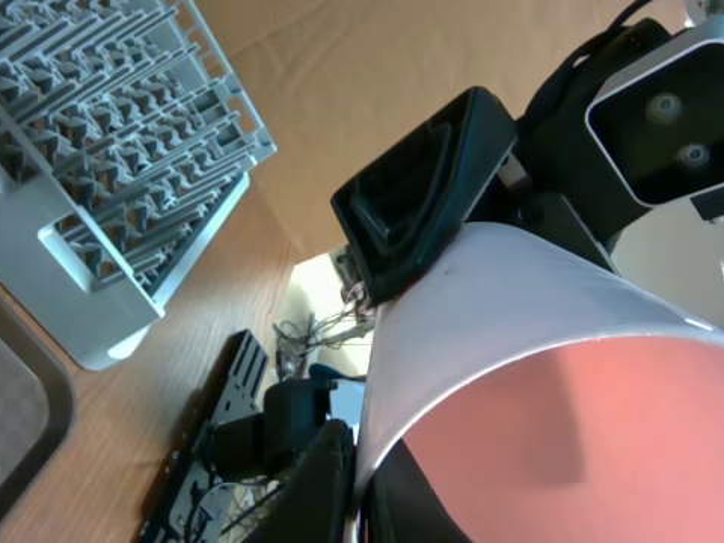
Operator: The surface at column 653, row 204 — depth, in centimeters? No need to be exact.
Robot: 16 cm
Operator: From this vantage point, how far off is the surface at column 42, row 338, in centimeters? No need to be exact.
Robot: 41 cm
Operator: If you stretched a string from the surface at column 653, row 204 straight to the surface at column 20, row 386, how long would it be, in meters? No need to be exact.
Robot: 0.43 m
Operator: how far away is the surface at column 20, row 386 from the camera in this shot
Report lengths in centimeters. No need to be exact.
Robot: 37 cm
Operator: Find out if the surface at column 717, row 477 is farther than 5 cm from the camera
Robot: Yes
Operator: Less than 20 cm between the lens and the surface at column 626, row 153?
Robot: Yes
